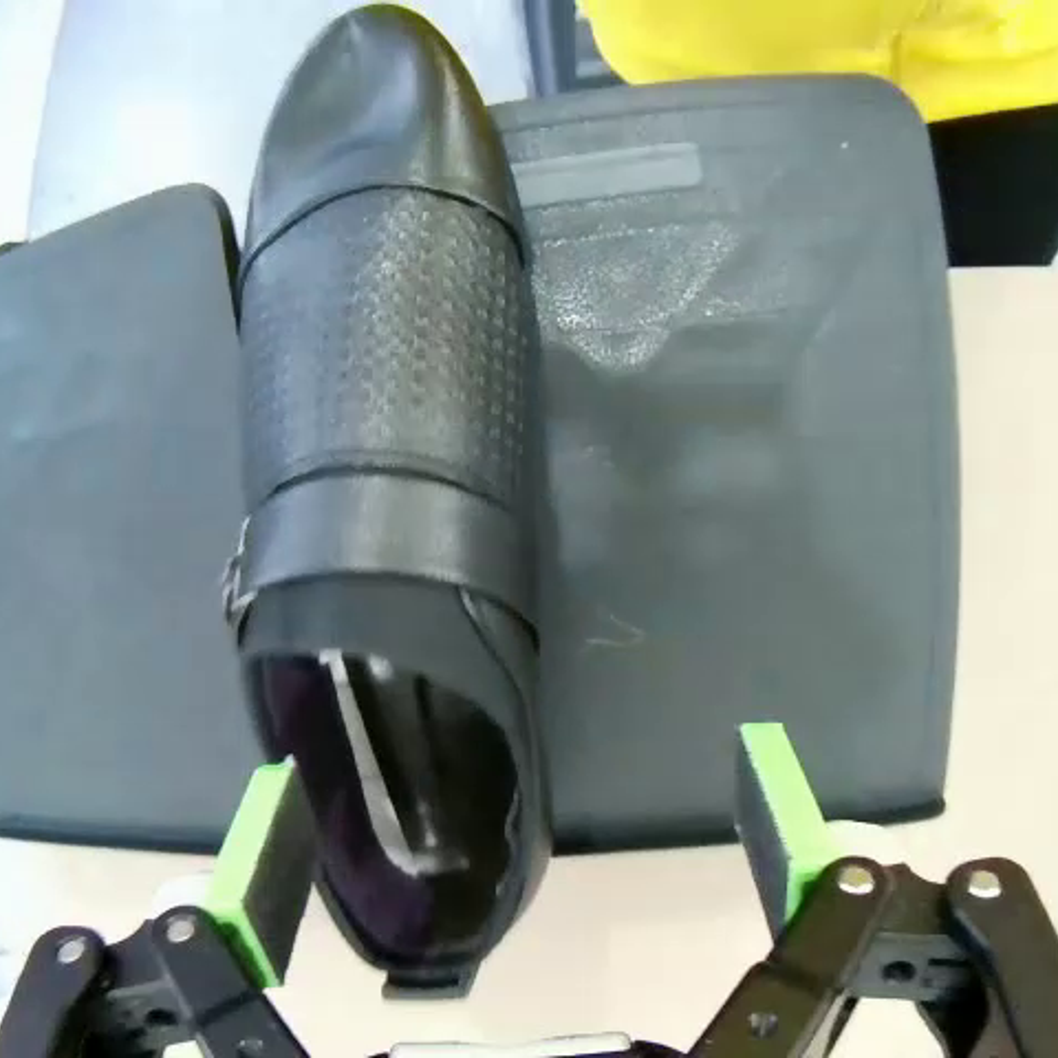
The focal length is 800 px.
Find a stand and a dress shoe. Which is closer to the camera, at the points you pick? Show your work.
Stand: at (750, 441), depth ~ 23.2 cm
Dress shoe: at (384, 417), depth ~ 17.5 cm
Comparison: 17.5 < 23.2
Answer: dress shoe
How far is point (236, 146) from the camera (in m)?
1.368
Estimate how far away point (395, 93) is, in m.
0.190
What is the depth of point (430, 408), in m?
0.178
